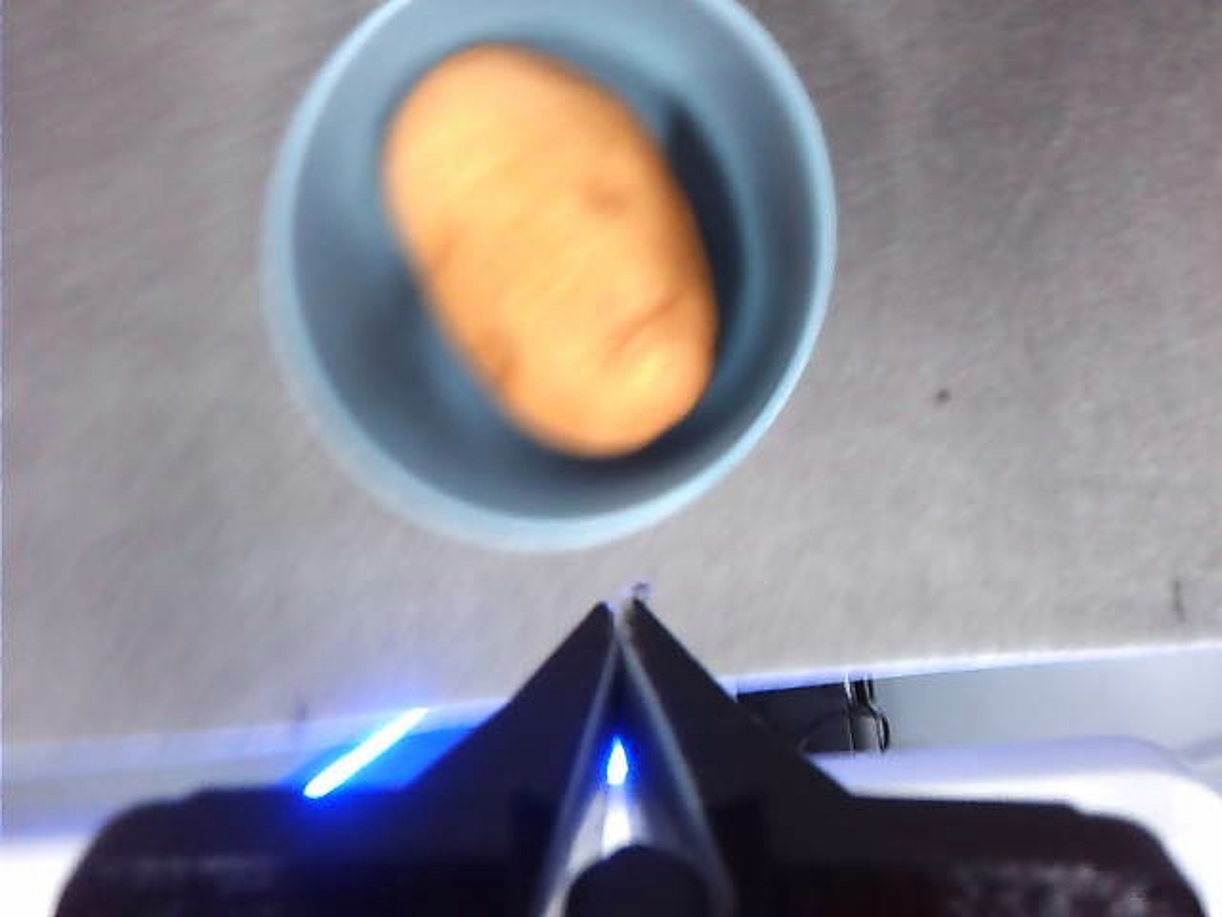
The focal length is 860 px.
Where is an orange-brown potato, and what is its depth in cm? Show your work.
Location: (552, 243)
Edges: (454, 53), (653, 438)
Span in pixels = √((653 − 454)² + (438 − 53)²) = 433 px
Real span ≈ 9.4 cm
Distance from the camera = focal length × real span / span in pixels = 860 × 9.4 / 433 = 18.7 cm
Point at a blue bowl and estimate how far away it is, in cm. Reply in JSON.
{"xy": [344, 413], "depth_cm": 19.4}
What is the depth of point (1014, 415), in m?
0.223
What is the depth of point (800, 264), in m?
0.180
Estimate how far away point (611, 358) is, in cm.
17.7
